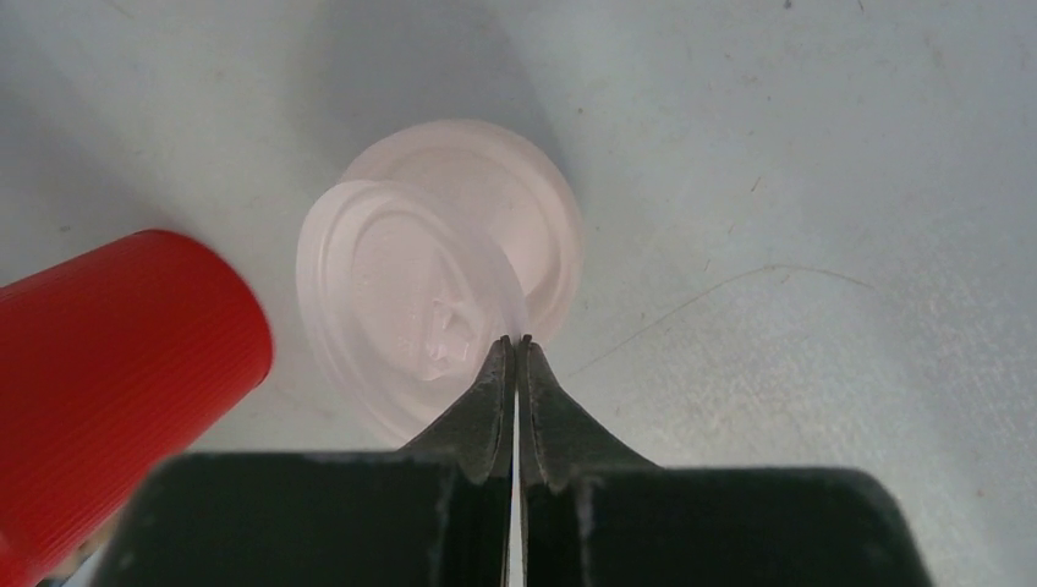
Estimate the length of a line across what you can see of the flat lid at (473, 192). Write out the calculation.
Real size: about 8.9 cm
Edges: (399, 130), (579, 280)
Apparent size = sqrt((579 - 399)^2 + (280 - 130)^2) = 234 px
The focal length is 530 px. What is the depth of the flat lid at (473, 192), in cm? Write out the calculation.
Distance from the camera = focal length * real size / apparent size = 530 * 8.9 / 234 = 20.2 cm
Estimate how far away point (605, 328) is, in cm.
22.9
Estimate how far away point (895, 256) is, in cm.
18.4
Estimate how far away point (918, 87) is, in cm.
16.0
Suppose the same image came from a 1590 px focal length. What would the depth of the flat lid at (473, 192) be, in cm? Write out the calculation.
Distance from the camera = focal length * real size / apparent size = 1590 * 8.9 / 234 = 60.5 cm
